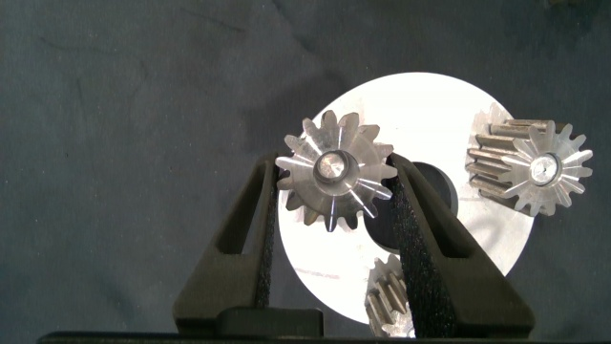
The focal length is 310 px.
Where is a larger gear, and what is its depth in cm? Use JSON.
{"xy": [336, 167], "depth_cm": 10.9}
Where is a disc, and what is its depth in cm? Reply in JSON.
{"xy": [430, 109], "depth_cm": 15.6}
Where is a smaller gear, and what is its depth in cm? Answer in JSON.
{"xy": [387, 306], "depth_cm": 15.3}
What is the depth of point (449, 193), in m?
0.17
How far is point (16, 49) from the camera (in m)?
0.15
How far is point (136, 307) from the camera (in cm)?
17.3
